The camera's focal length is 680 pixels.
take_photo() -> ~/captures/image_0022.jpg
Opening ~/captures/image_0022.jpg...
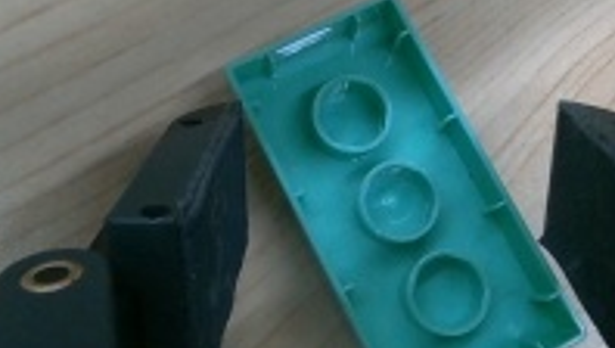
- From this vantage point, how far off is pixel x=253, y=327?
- 0.116 metres
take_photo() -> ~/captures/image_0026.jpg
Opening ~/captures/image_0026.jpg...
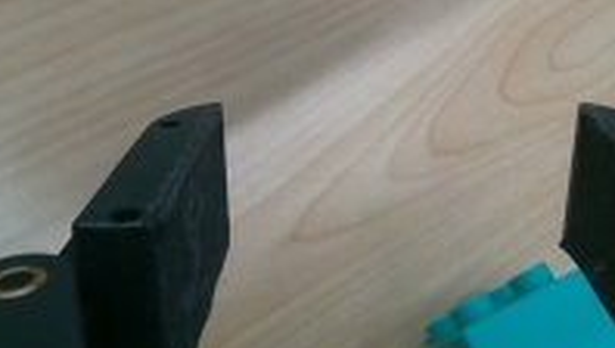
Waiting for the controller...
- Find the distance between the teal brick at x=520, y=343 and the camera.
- 0.134 metres
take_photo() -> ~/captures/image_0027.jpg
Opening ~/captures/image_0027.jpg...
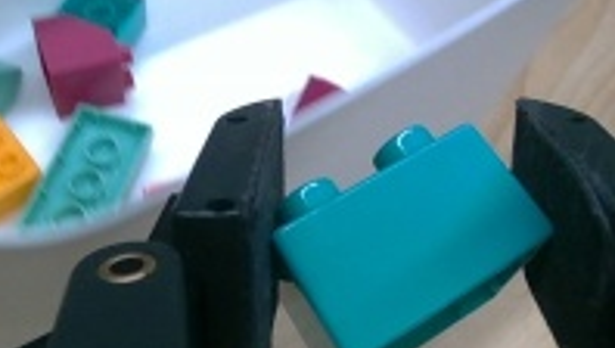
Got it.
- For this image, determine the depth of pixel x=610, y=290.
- 0.074 metres
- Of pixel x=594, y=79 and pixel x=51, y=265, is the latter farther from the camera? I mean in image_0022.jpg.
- no
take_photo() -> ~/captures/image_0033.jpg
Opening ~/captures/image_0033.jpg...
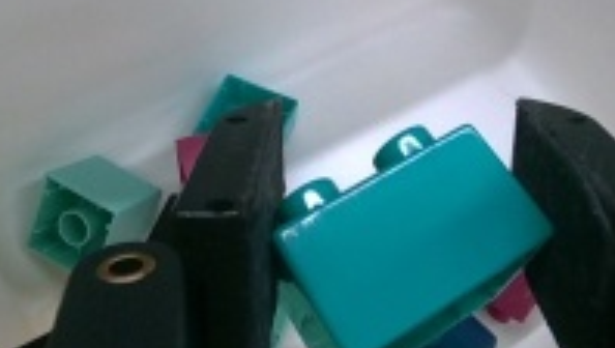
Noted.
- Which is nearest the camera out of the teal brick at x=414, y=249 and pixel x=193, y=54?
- the teal brick at x=414, y=249
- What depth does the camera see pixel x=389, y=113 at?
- 0.297 metres
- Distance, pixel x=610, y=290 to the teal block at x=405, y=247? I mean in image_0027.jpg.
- 0.025 metres
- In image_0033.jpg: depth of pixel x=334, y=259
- 0.087 metres
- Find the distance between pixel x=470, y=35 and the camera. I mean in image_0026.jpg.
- 0.200 metres
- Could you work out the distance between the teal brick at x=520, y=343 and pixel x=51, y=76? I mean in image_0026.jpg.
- 0.128 metres
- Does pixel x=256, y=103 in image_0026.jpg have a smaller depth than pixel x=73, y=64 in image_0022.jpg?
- no
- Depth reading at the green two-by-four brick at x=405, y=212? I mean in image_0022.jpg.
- 0.110 metres
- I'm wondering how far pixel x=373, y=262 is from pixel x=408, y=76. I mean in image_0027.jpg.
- 0.087 metres
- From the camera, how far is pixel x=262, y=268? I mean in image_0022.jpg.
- 0.117 metres
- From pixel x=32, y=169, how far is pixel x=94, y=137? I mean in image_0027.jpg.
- 0.028 metres
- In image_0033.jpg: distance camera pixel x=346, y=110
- 0.294 metres
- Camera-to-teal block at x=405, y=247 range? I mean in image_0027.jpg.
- 0.087 metres
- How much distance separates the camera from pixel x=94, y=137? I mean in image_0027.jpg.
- 0.278 metres
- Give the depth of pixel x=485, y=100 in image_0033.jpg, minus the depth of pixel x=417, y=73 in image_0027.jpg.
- 0.138 metres
